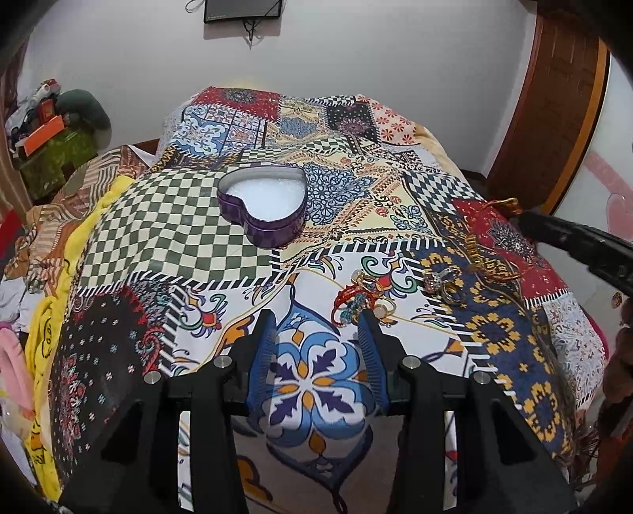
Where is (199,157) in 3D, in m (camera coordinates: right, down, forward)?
(-0.223, -0.185, 0.397)

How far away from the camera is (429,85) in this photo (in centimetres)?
121.1

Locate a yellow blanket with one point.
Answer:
(43, 316)

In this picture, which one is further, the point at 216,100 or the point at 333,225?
the point at 216,100

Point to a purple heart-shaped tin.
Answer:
(266, 208)

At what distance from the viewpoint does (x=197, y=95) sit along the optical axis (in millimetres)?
525

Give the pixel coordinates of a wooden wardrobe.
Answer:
(554, 98)

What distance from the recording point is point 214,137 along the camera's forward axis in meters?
0.446

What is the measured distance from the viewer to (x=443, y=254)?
200mm

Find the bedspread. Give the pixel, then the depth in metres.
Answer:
(165, 221), 0.229 metres

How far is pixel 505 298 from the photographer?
5.90 inches

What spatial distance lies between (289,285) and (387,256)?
0.084m

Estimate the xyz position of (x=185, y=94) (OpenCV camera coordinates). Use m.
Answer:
(-0.757, -0.922, 1.022)

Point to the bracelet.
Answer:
(472, 248)

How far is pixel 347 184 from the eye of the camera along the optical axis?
313mm

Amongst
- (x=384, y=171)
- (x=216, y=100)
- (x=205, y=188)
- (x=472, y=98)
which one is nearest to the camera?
(x=205, y=188)

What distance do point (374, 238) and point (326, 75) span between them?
4.526 ft

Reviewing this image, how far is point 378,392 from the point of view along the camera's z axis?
75 millimetres

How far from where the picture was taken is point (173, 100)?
1.024 meters

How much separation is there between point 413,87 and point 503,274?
62.85 inches

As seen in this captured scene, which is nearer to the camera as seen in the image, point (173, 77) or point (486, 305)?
point (486, 305)

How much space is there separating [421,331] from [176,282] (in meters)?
0.190
